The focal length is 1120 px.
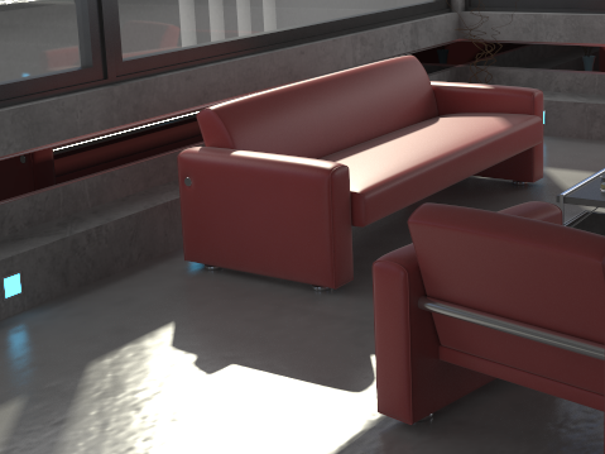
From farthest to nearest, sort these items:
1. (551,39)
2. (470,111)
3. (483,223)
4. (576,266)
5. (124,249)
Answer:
(551,39)
(470,111)
(124,249)
(483,223)
(576,266)

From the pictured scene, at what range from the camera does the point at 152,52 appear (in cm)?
694

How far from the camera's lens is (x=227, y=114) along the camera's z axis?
619 centimetres

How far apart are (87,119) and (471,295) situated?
3.12 m

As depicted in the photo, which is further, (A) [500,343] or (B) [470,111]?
(B) [470,111]

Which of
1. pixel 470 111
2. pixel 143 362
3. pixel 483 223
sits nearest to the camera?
pixel 483 223

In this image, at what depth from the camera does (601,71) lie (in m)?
9.18

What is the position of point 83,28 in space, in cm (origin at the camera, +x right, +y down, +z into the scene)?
(-126, -115, 644)

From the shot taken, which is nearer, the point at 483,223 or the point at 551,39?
the point at 483,223

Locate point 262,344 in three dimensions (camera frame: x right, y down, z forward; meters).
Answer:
(-0.18, 0.53, 5.17)

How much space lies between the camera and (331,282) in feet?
18.8

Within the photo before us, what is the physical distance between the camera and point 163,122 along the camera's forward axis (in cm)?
689

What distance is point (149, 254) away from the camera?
255 inches

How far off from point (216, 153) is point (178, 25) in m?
1.45

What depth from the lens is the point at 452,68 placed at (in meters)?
9.83

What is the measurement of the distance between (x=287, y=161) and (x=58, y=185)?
54.7 inches

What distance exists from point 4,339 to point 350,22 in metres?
4.22

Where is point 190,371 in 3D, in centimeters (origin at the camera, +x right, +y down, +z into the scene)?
(-49, 62, 493)

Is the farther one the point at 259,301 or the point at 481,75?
the point at 481,75

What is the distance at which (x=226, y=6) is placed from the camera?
746cm

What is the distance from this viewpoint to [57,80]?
6.28m

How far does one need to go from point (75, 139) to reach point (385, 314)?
2.79m

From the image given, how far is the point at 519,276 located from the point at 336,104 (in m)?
3.33
